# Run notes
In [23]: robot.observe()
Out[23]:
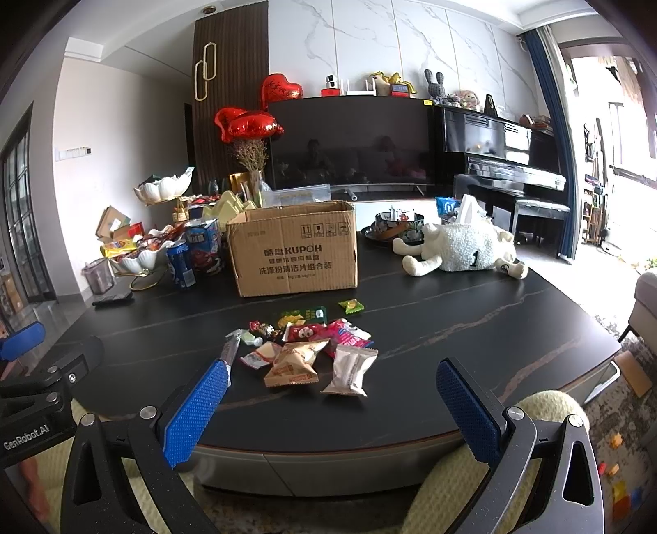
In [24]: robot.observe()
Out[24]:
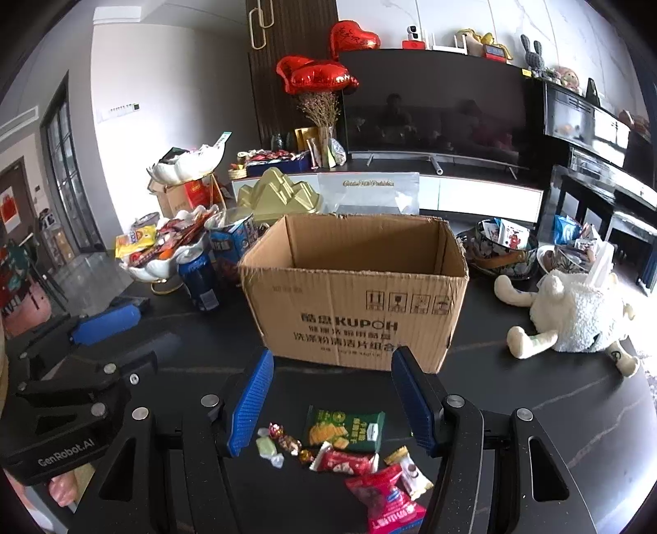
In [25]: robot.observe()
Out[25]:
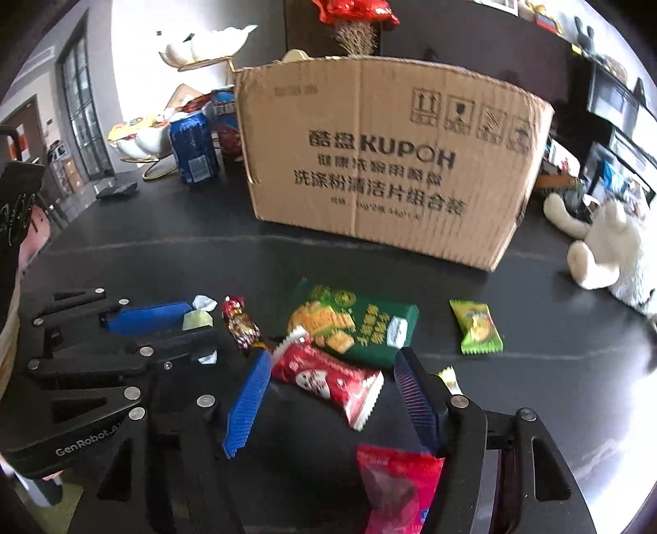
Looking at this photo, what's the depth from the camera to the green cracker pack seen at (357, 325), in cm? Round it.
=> About 15 cm
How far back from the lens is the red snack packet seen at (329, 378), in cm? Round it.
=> About 13 cm
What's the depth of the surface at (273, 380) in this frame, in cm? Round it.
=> About 14 cm
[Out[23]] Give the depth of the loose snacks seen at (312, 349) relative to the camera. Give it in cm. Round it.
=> About 30 cm
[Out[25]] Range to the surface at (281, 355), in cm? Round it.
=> About 14 cm
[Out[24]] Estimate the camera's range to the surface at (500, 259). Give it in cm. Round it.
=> About 39 cm
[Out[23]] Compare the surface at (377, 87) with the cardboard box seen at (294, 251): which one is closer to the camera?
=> The cardboard box seen at (294, 251)
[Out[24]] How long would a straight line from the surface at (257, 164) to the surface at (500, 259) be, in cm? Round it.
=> About 144 cm
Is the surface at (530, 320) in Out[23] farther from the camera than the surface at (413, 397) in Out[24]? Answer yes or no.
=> Yes
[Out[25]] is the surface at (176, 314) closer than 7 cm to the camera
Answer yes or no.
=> No
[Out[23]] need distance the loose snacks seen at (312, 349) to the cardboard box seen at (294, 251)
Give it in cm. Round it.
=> About 20 cm
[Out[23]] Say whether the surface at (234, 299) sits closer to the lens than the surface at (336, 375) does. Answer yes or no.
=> No
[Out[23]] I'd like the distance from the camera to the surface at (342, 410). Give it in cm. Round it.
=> About 25 cm
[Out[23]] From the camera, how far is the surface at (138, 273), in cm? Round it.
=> About 51 cm
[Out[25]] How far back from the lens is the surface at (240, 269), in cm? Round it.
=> About 20 cm
